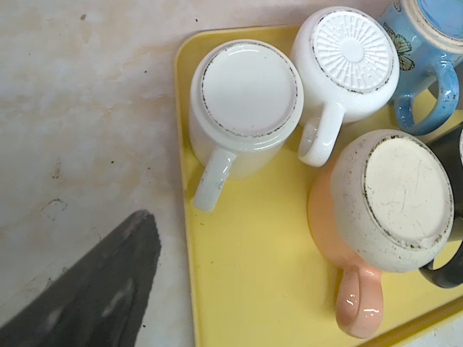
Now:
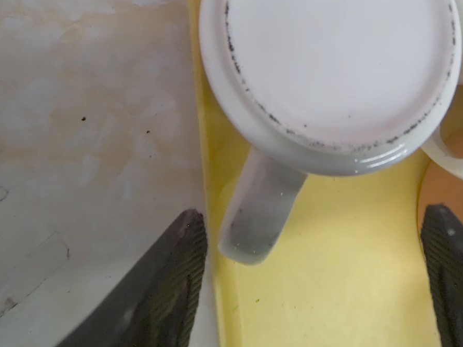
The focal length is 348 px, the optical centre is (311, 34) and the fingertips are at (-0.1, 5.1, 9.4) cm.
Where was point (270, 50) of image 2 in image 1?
[220, 100]
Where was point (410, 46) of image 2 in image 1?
[278, 97]
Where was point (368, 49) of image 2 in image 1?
[260, 99]
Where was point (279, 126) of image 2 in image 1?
[222, 128]
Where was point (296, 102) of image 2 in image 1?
[230, 121]
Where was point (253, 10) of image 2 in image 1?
[213, 85]
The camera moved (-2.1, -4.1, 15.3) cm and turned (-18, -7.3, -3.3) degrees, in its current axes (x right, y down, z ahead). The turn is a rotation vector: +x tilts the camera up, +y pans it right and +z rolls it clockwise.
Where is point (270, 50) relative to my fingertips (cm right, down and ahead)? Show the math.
Same point in image 1: (220, 100)
Lens distortion: small, but non-square pixels can throw off triangulation
Depth by eye ≈ 9.6 cm
Right of the camera = (x − centre x) × depth / focal length = (270 − 311) × 9.6 / 348 = -1.1 cm
Down from the camera = (y − centre y) × depth / focal length = (50 − 34) × 9.6 / 348 = 0.4 cm
From the fingertips = (right, down, depth) − fingertips = (-1.1, 0.4, 9.6) − (-0.1, 5.1, 9.4) = (-1.0, -4.7, 0.2) cm
Between the fingers? no
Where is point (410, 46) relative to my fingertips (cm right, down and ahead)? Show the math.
Same point in image 1: (278, 97)
Lens distortion: small
Without the rotation = (278, 97) rotated by (18, 7.3, 3.3) degrees = (322, -14)
Parallax in x = 322 − 410 = -88 px
Pixels from centre = 322 − 311 = 11 px
Depth = (focal length × move right − pixels from centre × move ahead) / parallax = (348 × (-2.1) − 11 × 15.3) / (-88) = (-730.8 − 168.3) / (-88) = -899.1 / (-88) = 10.2 cm
Right of the camera = (x − centre x) × depth / focal length = (410 − 311) × 10.2 / 348 = 2.9 cm
Down from the camera = (y − centre y) × depth / focal length = (46 − 34) × 10.2 / 348 = 0.4 cm
From the fingertips = (right, down, depth) − fingertips = (2.9, 0.4, 10.2) − (-0.1, 5.1, 9.4) = (3.0, -4.7, 0.8) cm
Between the fingers? no
